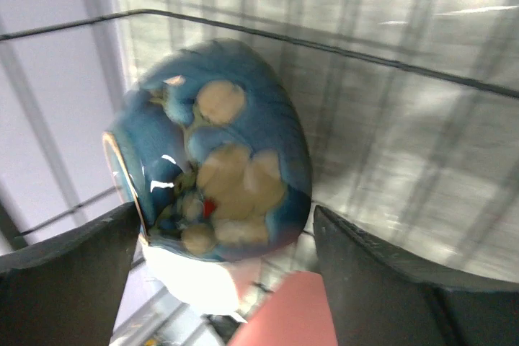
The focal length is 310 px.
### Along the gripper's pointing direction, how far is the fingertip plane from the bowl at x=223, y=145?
9 millimeters.

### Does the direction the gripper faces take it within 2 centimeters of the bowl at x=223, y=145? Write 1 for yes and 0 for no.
0

